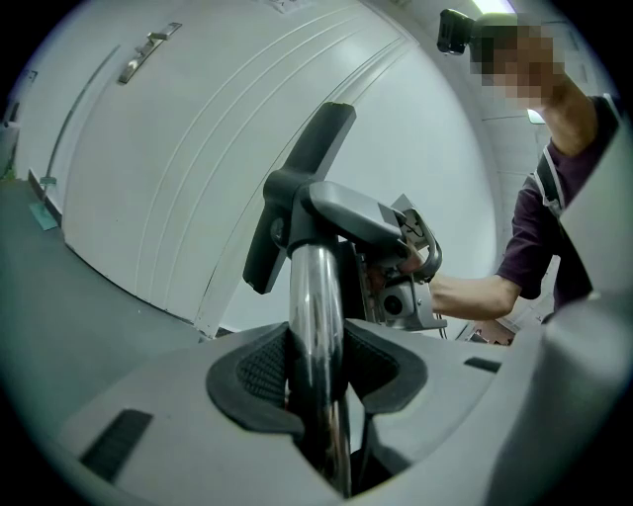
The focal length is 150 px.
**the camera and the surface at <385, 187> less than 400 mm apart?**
no

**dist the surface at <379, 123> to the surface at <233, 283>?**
The segment joining the surface at <379, 123> and the surface at <233, 283> has a length of 893 mm.

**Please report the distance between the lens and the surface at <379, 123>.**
In camera coordinates, the surface at <379, 123> has a depth of 491 mm.

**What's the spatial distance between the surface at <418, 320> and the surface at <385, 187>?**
Measured in 3D, the distance from the surface at <418, 320> to the surface at <385, 187> is 633 mm.

